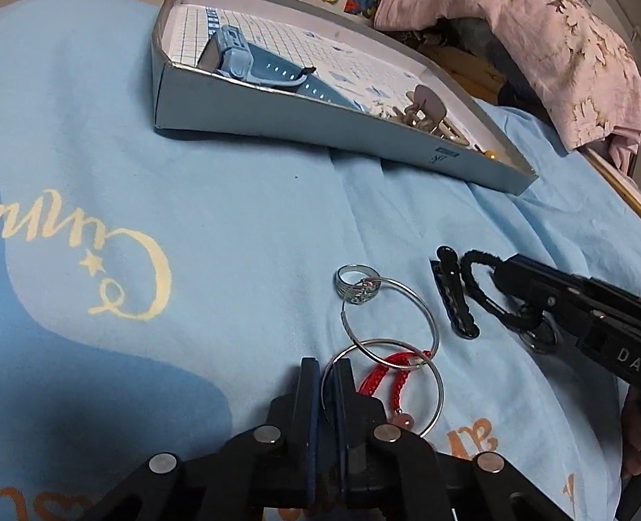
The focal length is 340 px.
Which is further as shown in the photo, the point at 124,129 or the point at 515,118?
the point at 515,118

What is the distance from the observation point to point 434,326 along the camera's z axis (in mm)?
130

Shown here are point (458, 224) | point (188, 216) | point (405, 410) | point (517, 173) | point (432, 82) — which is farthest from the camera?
point (432, 82)

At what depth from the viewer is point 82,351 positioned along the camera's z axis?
0.071m

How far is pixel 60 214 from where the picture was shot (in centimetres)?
9.3

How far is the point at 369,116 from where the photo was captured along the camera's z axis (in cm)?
17.2

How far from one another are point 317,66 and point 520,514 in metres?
0.305

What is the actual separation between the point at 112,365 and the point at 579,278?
8.62 inches

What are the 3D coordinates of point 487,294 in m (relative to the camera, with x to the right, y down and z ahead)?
(0.086, 0.016, 0.156)

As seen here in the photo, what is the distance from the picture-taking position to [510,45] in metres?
0.472

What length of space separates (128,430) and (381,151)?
0.194 meters

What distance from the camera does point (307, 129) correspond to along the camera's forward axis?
0.171 m

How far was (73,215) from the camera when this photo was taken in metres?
0.095

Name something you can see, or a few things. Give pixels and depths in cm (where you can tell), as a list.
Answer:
- blue bedsheet [220, 209]: 13.3 cm
- red cord bracelet [392, 375]

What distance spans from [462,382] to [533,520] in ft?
0.237

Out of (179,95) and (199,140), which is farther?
(199,140)

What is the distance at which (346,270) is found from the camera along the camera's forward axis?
13.7 centimetres

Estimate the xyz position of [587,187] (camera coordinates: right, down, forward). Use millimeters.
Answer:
(359, -107, 340)
